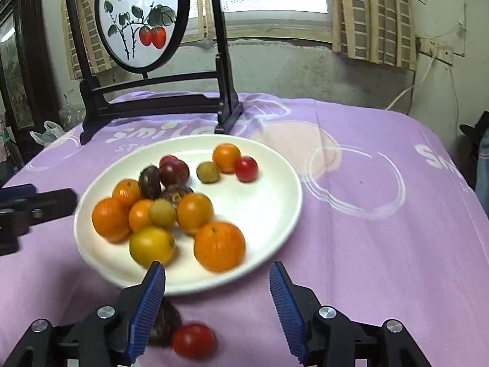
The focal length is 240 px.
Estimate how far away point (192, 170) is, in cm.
32.2
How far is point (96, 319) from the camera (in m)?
0.069
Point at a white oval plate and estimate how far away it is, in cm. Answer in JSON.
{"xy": [265, 208], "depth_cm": 25.5}
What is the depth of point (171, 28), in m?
0.306
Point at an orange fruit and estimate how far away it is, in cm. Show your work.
Pixel: (220, 245)
Opposite edges: (194, 246), (245, 246)
Apparent size = 245 - 194 = 51 px
Physical size ≈ 4.3 cm
Distance from the camera = focal length * physical size / apparent size = 240 * 4.3 / 51 = 20.2 cm
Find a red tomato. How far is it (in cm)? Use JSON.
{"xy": [194, 341], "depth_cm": 14.4}
